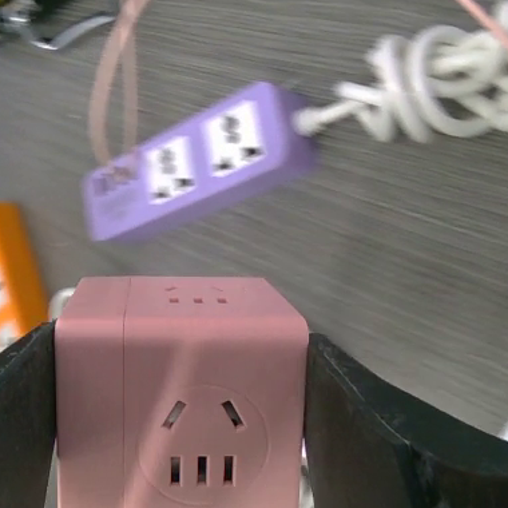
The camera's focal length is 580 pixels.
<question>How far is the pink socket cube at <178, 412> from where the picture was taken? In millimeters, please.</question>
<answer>133</answer>
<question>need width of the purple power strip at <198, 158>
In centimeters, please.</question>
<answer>5.6</answer>
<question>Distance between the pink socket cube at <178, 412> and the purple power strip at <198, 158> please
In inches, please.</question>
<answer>8.8</answer>
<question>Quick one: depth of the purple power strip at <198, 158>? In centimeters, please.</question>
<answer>33.3</answer>
